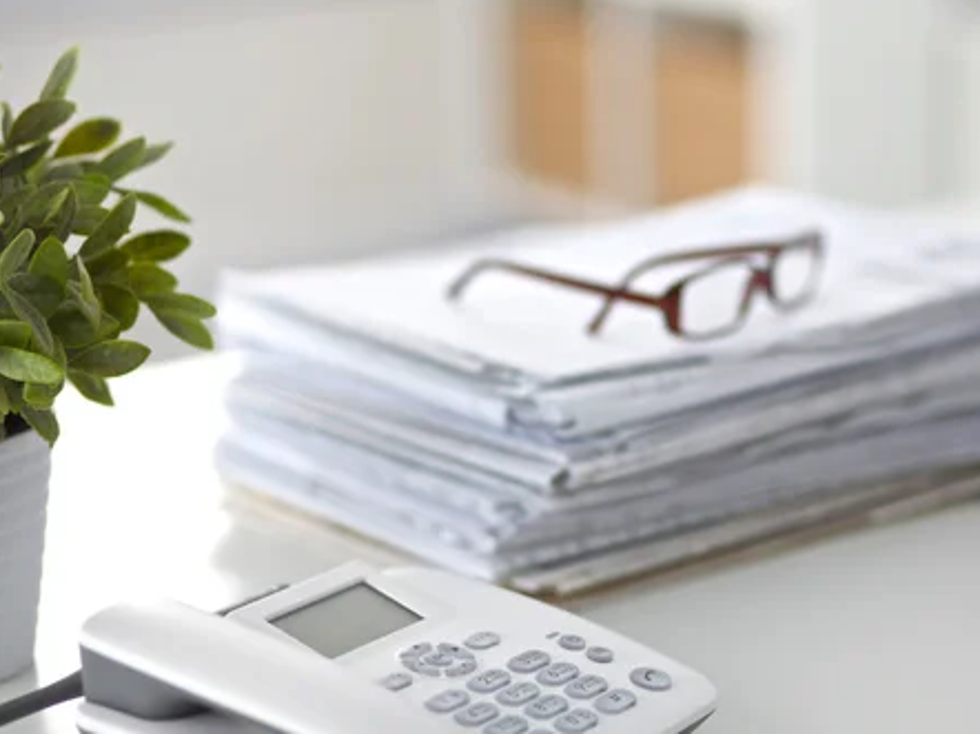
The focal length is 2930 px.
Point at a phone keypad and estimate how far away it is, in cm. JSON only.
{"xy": [522, 686], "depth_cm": 97.7}
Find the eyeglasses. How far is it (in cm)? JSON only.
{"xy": [697, 289], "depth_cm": 123.8}
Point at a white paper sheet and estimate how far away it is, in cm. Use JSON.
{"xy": [639, 335], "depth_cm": 116.9}
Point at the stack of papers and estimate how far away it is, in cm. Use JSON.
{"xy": [646, 395], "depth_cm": 112.5}
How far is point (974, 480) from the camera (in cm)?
122.7
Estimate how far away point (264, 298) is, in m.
1.213
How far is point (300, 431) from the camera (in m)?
1.202
